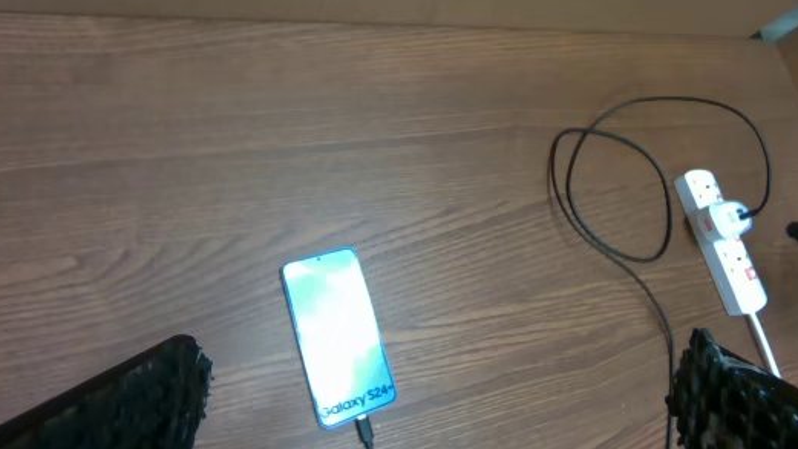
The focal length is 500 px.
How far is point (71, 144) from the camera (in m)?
0.462
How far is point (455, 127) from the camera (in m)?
0.627
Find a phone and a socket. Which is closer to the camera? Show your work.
Phone: at (337, 334), depth ≈ 48.1 cm
Socket: at (699, 192), depth ≈ 70.6 cm
Depths: 48.1 < 70.6
Closer: phone
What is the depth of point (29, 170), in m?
0.442
